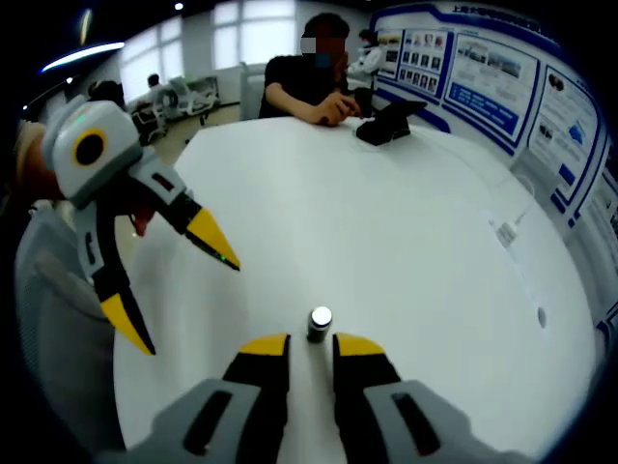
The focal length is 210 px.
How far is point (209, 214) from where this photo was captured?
123 mm

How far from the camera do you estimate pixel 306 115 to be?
0.47 meters

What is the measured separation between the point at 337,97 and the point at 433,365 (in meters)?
0.56

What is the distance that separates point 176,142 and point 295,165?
122.16 inches

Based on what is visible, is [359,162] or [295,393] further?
[359,162]

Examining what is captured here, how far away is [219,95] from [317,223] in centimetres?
471.0

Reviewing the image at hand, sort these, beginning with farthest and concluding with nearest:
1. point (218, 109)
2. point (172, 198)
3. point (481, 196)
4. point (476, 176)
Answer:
point (218, 109), point (476, 176), point (481, 196), point (172, 198)

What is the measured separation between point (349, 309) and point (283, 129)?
17.37 inches

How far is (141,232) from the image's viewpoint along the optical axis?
0.14 metres

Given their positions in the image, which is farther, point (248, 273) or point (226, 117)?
point (226, 117)

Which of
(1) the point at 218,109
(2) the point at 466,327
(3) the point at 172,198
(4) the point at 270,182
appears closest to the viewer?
(3) the point at 172,198

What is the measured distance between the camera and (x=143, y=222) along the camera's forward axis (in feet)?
0.45

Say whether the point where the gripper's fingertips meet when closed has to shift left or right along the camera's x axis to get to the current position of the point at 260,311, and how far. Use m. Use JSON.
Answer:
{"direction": "left", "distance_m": 0.051}

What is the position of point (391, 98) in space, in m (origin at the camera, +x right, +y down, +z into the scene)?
(1.417, -2.511, 2.801)

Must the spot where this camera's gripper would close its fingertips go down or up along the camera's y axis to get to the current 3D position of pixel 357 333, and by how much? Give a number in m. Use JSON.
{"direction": "down", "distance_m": 0.021}

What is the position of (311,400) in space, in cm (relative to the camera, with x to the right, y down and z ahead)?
(-0.1, 12.7, 12.1)

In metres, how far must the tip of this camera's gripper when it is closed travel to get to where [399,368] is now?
0.09

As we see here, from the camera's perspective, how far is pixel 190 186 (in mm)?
285

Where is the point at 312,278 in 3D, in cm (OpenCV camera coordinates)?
(0.0, 3.9, 19.4)

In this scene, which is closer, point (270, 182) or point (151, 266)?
point (151, 266)

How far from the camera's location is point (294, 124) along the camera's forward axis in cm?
47.0

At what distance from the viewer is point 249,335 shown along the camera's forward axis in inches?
6.06

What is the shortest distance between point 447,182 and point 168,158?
2820 millimetres

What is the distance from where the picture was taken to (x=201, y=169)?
1.044 feet

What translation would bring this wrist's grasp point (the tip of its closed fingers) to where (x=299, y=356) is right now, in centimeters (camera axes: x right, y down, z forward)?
(-1.4, 3.5, 2.1)

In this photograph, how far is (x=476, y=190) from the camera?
0.34m

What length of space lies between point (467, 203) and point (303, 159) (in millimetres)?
325
